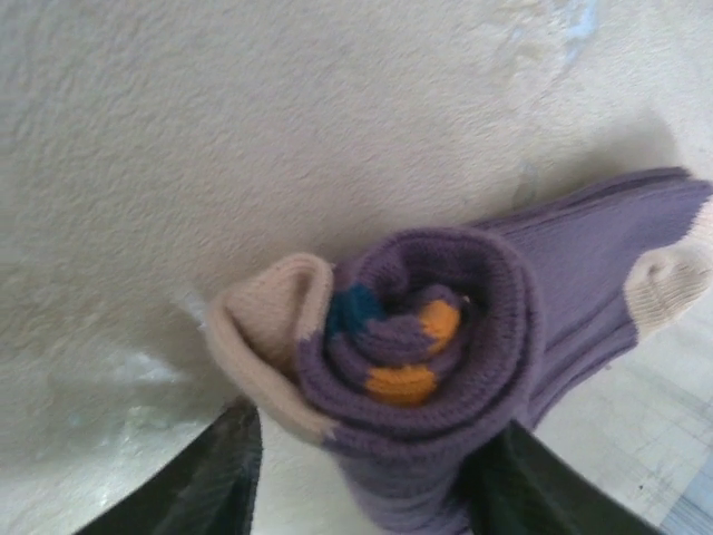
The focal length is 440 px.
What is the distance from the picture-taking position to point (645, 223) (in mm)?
134

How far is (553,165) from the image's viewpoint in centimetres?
12.2

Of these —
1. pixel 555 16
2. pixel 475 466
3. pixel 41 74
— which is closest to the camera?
pixel 41 74

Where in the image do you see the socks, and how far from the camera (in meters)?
[429, 334], 0.074 meters

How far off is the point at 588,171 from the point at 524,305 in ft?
0.261

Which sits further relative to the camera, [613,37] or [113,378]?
[613,37]

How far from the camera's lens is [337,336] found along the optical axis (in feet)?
0.250

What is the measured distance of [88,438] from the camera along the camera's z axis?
84 mm

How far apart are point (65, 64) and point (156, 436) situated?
2.83 inches

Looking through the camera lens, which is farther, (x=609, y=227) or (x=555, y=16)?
(x=609, y=227)

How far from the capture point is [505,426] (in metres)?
0.071

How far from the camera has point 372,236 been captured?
99 millimetres

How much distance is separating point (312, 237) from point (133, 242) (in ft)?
0.111

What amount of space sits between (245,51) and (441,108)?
1.74 inches

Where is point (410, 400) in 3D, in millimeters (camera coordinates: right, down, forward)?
(10, 22, 72)

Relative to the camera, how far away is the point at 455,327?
7.8 centimetres

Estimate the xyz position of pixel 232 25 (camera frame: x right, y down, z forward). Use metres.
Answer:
(-0.019, -0.037, 0.067)

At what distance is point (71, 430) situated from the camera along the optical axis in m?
0.081
